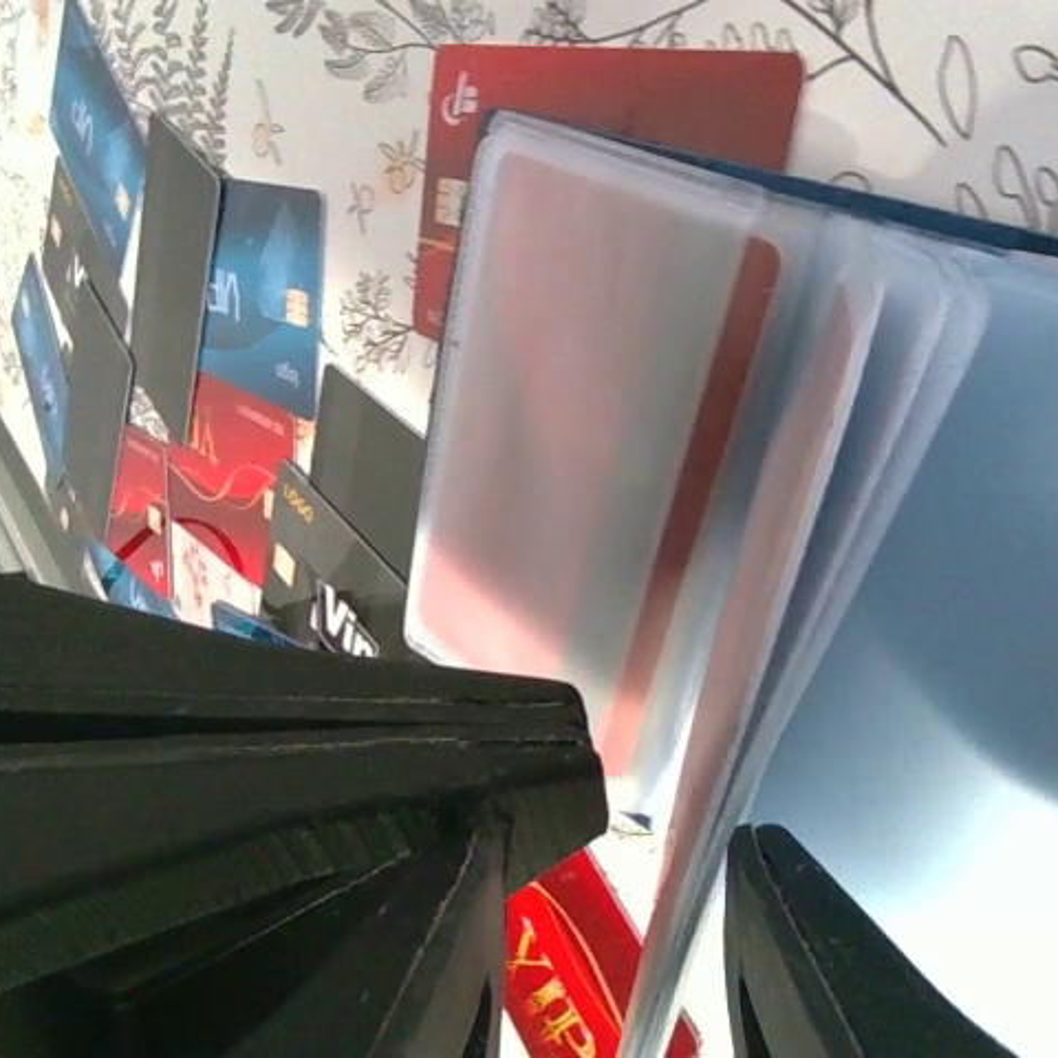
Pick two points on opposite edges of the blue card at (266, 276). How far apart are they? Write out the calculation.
Real size ≈ 5.3 cm
Edges: (257, 396), (273, 185)
Size in pixels = √((273 - 257)² + (396 - 185)²) = 212 px
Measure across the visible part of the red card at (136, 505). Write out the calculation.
Real size ≈ 5.4 cm
Edges: (136, 428), (136, 576)
Size in pixels = 576 - 428 = 148 px
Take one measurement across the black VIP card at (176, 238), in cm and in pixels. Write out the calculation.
Real size ≈ 8.5 cm
Edges: (158, 413), (187, 143)
Size in pixels = √((187 - 158)² + (413 - 143)²) = 272 px
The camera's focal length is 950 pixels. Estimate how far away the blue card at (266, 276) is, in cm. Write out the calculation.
Depth = focal length × real size / size in pixels = 950 × 5.3 / 212 = 23.8 cm
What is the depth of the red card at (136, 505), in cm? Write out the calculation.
Depth = focal length × real size / size in pixels = 950 × 5.4 / 148 = 34.7 cm
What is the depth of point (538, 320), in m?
0.146
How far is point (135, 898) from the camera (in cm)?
7.6
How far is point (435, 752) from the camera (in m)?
0.092
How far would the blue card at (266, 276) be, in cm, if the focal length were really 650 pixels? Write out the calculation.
Depth = focal length × real size / size in pixels = 650 × 5.3 / 212 = 16.2 cm
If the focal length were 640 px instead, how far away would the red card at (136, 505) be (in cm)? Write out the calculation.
Depth = focal length × real size / size in pixels = 640 × 5.4 / 148 = 23.4 cm
